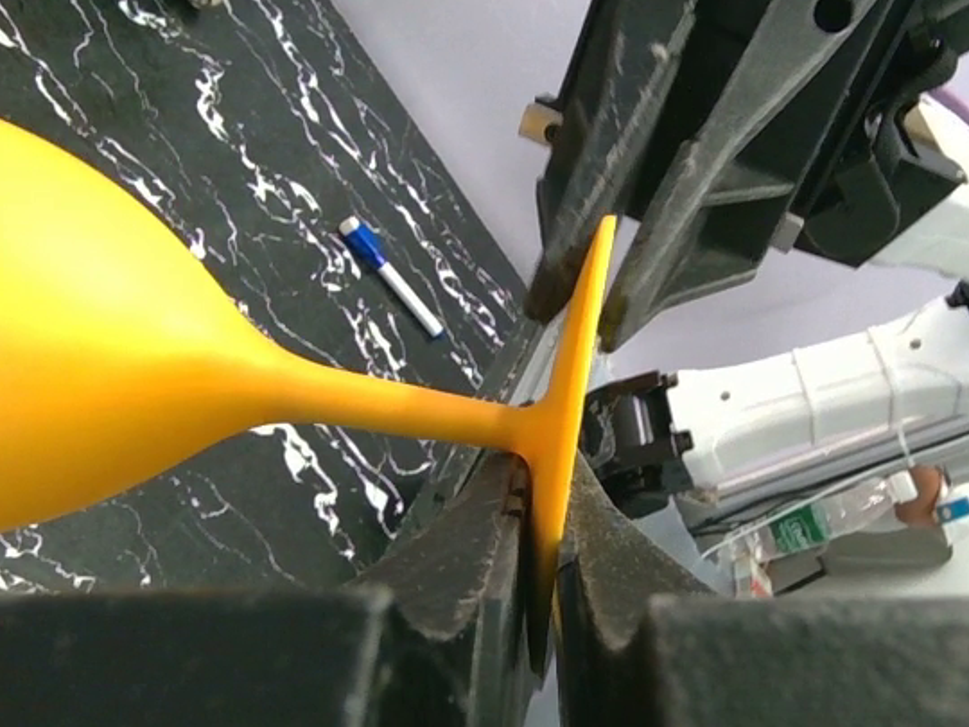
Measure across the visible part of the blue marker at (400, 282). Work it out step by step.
Physical size: about 10.7 cm
Opposite edges: (343, 221), (442, 328)
Apparent size = sqrt((442 - 343)^2 + (328 - 221)^2) = 146 px
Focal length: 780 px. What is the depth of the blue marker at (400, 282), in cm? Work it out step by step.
Depth = focal length * physical size / apparent size = 780 * 10.7 / 146 = 57.2 cm
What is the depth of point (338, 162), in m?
0.583
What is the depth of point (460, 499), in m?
0.109
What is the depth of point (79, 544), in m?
0.312
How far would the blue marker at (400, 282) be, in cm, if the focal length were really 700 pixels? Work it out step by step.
Depth = focal length * physical size / apparent size = 700 * 10.7 / 146 = 51.3 cm
